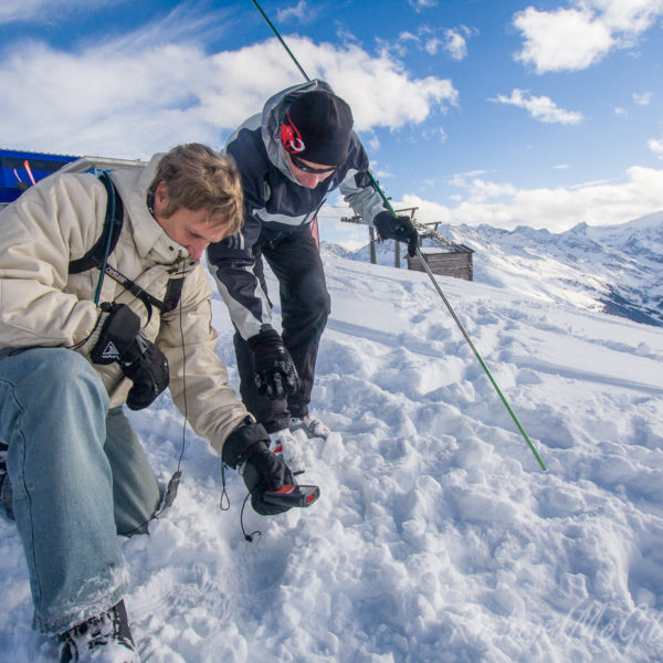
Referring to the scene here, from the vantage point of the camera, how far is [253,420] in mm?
2188

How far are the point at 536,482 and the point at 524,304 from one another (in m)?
4.60

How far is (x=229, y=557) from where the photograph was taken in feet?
6.24

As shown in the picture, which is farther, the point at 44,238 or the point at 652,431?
the point at 652,431

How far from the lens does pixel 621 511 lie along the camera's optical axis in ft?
6.76

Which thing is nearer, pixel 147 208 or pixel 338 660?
pixel 338 660

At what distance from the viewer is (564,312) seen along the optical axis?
20.3 ft

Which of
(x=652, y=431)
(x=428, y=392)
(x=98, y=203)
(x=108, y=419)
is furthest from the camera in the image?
(x=428, y=392)

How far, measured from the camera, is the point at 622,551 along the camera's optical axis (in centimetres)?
186

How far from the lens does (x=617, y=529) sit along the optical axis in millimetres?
1952

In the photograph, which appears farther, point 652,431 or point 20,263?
point 652,431

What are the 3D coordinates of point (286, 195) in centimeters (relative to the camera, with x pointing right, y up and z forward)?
(-27, 82, 274)

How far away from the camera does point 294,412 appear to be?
2953 mm

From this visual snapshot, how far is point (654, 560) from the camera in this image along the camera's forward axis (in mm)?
1843

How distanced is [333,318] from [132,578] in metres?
4.20

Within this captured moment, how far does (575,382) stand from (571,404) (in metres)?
0.55

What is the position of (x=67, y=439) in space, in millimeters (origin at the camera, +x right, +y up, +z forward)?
(-783, -320, 1353)

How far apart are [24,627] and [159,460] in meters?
1.11

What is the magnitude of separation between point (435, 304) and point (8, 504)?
209 inches

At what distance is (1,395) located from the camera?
143cm

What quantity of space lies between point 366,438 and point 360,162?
6.40 ft

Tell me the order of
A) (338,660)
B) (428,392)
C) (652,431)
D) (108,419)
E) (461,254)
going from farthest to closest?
1. (461,254)
2. (428,392)
3. (652,431)
4. (108,419)
5. (338,660)

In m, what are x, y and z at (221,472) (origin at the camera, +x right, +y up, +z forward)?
(-0.58, -0.74, 2.40)
